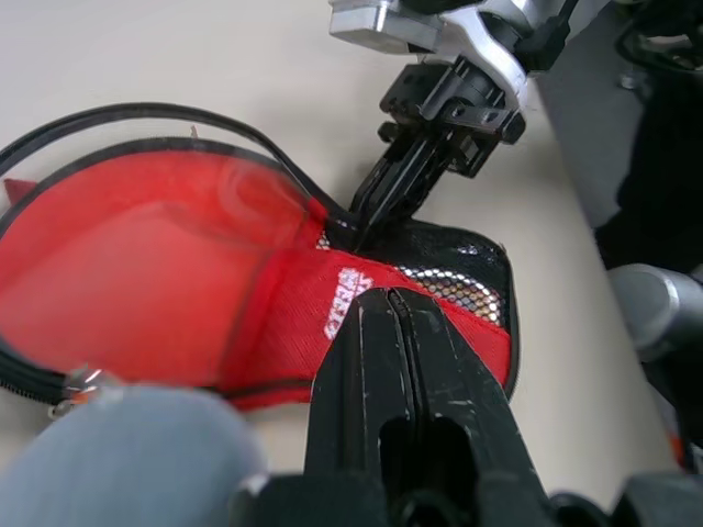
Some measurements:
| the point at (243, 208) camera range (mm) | 238 |
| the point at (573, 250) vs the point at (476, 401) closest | point at (476, 401) |
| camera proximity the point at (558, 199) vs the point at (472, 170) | point at (472, 170) |
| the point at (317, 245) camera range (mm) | 236 |
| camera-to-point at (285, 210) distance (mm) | 250 |
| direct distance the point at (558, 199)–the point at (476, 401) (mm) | 284 |
